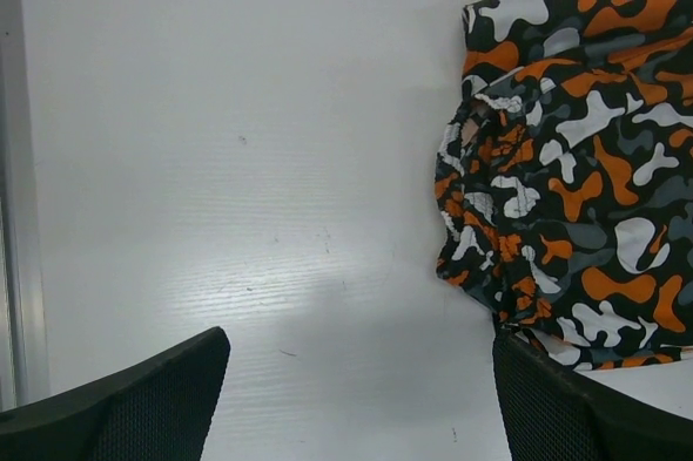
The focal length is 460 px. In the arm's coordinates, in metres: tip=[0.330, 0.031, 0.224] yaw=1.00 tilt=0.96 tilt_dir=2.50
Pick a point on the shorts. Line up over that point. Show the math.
Shorts: at (611, 176)
Going straight down, the gripper lands at: (339, 326)
Error right in the image ≈ 0.203 m
Error up in the image ≈ 0.116 m
Image right, in the arm's axes = (cos(yaw), sin(yaw)) = (cos(1.00), sin(1.00)) = (0.540, 0.841)
Image up, in the arm's axes = (-sin(yaw), cos(yaw)) = (-0.841, 0.540)
Move = error right · image right + error up · image up = 0.203 · (0.540, 0.841) + 0.116 · (-0.841, 0.540) = (0.012, 0.233) m
New position = tip + move = (0.330, 0.031) + (0.012, 0.233) = (0.342, 0.264) m
Distance to move = √(0.012² + 0.233²) = 0.233 m
Lined up to begin with (within 0.02 m)? 0.233 ≥ 0.02, so no
